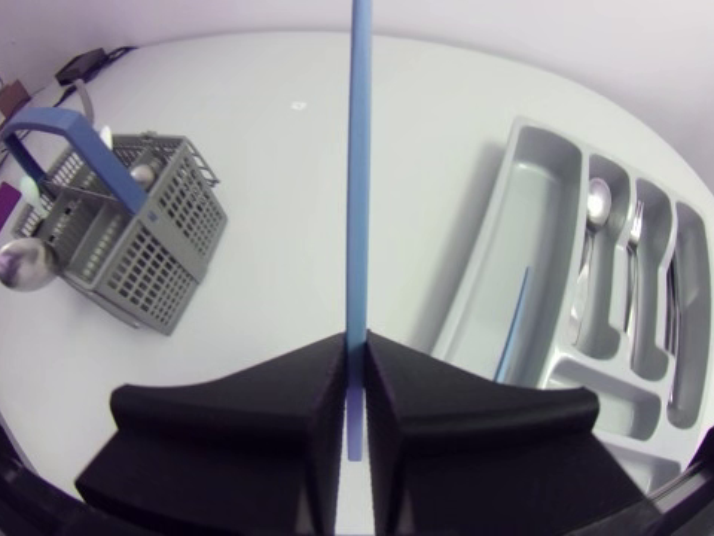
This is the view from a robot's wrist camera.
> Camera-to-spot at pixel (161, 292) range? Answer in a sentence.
It's about 26.0 cm away.
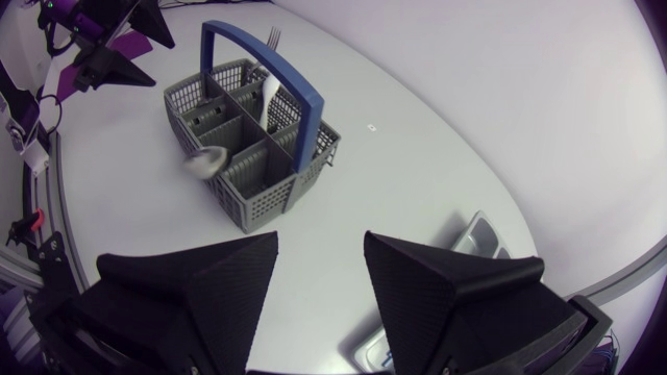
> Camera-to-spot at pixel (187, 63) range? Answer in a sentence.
It's about 47.5 cm away.
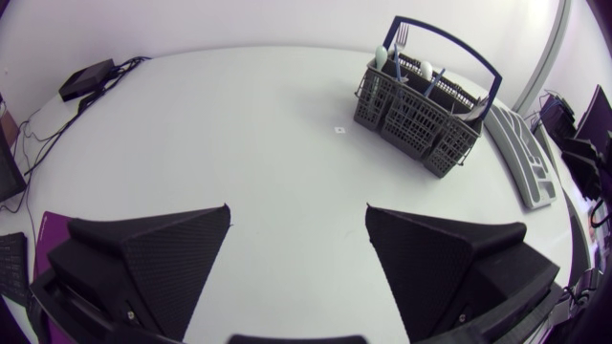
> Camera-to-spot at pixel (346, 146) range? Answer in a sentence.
It's about 36.1 cm away.
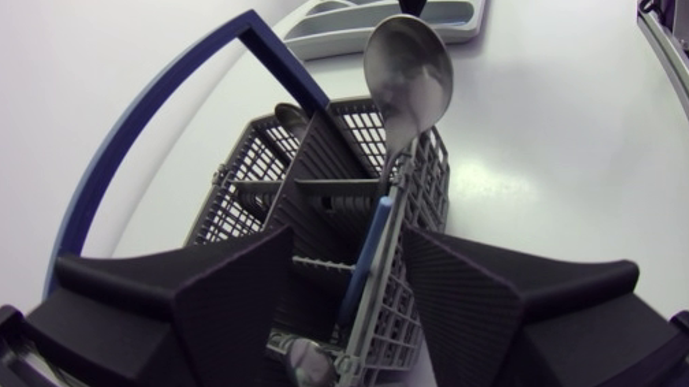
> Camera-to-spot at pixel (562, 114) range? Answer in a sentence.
It's about 24.3 cm away.
